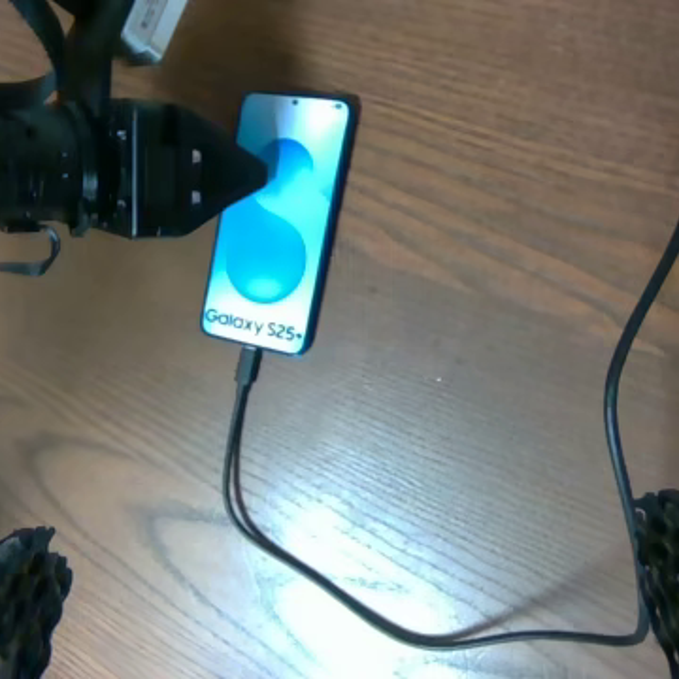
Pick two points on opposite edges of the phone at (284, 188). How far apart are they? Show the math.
Actual size ~ 15.5 cm
Endpoints: (254, 345), (302, 95)
Size in pixels = sqrt((302 - 254)**2 + (345 - 95)**2) = 255 px
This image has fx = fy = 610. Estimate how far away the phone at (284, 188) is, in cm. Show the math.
Distance = focal length * actual size / size in pixels = 610 * 15.5 / 255 = 37.1 cm
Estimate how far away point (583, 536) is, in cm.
33.0
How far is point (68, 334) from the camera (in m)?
0.44
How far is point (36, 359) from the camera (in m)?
0.45
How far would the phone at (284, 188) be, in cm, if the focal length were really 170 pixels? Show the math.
Distance = focal length * actual size / size in pixels = 170 * 15.5 / 255 = 10.3 cm
